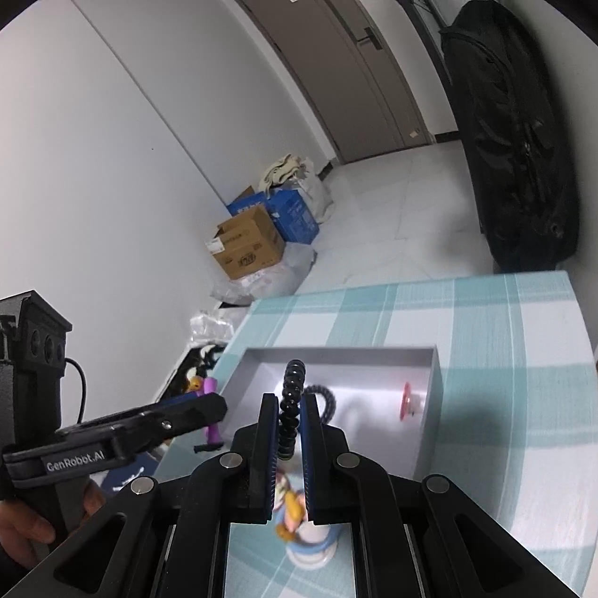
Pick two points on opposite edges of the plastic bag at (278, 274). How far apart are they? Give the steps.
Actual size ~ 44.1 cm
Endpoints: (227, 302), (314, 255)
Size in the image = sqrt((314 - 227)**2 + (302 - 255)**2) = 99 px
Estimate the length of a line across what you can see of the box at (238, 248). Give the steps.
Actual size ~ 28.6 cm
Endpoints: (217, 260), (275, 228)
Size in the image = sqrt((275 - 217)**2 + (260 - 228)**2) = 66 px
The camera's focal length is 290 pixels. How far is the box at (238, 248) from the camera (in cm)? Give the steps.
Distance from the camera = focal length * actual size / size in the image = 290 * 28.6 / 66 = 125.7 cm
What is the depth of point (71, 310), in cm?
80.4
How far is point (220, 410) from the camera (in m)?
0.165
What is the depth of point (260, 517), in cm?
6.5
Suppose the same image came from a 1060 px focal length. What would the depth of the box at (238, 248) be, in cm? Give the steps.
Distance from the camera = focal length * actual size / size in the image = 1060 * 28.6 / 66 = 459.3 cm
